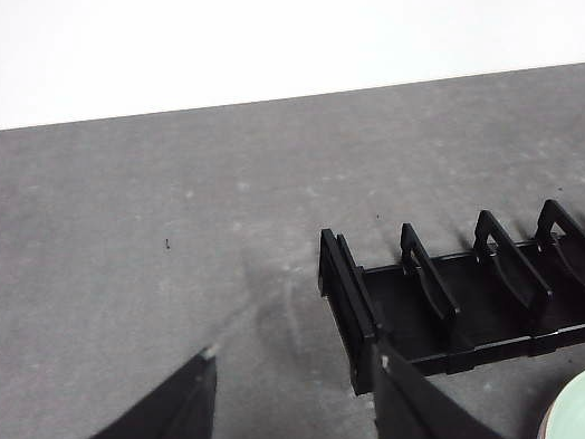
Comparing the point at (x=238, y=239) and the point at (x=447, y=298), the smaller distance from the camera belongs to the point at (x=447, y=298).
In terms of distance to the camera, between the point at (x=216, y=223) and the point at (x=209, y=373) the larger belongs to the point at (x=216, y=223).
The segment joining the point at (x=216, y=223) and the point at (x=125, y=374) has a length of 8 in.
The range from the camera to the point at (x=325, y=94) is 31 in.
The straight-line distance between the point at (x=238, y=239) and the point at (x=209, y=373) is 18 in.
